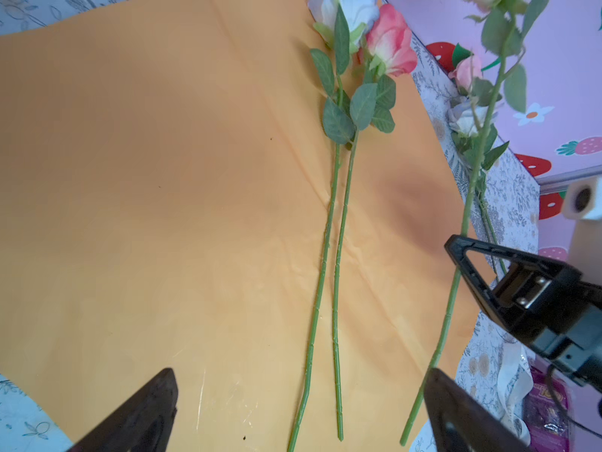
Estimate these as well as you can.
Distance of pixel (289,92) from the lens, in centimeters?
29.2 cm
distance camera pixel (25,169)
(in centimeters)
17.4 cm
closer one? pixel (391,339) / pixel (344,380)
pixel (344,380)
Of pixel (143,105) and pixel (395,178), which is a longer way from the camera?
pixel (395,178)
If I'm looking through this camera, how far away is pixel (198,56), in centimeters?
24.3 cm
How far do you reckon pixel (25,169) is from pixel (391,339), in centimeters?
39.4 cm
